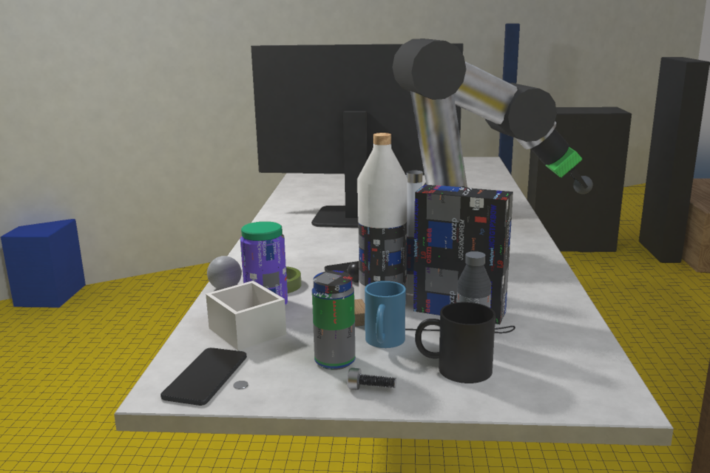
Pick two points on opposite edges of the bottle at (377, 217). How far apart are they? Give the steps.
Real size ≈ 8.5 cm
Edge pixels: (358, 218), (406, 217)
Size in pixels = sqrt((406 - 358)^2 + (218 - 217)^2) = 48 px
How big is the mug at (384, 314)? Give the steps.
Real size ≈ 11.0 cm
Edge pixels: (384, 281), (384, 347)
Size in pixels = 347 - 281 = 66 px
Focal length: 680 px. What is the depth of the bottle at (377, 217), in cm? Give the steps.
Depth = focal length * real size / size in pixels = 680 * 8.5 / 48 = 120.4 cm
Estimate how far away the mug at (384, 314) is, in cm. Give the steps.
Depth = focal length * real size / size in pixels = 680 * 11.0 / 66 = 113.3 cm
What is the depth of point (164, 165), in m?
3.605
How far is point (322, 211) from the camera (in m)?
1.809
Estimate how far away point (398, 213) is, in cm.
118.4
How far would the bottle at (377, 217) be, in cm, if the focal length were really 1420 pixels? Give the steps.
Depth = focal length * real size / size in pixels = 1420 * 8.5 / 48 = 251.5 cm
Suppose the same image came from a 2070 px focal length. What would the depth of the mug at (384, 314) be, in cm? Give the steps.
Depth = focal length * real size / size in pixels = 2070 * 11.0 / 66 = 345.0 cm
